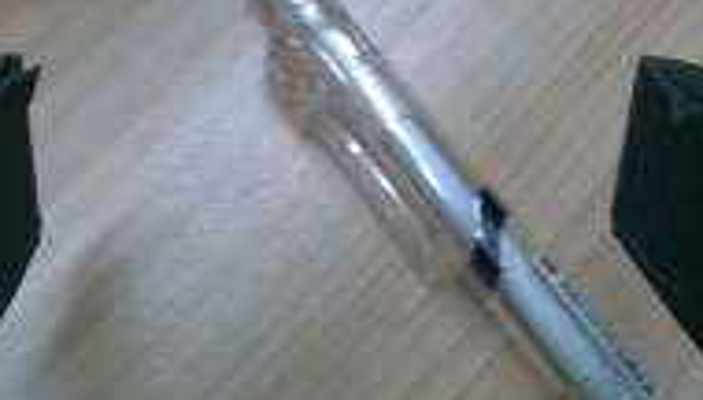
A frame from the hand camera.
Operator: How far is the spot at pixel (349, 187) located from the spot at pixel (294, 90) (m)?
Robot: roughly 0.019 m
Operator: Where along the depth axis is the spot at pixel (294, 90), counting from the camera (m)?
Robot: roughly 0.134 m
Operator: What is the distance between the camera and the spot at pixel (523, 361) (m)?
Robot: roughly 0.125 m
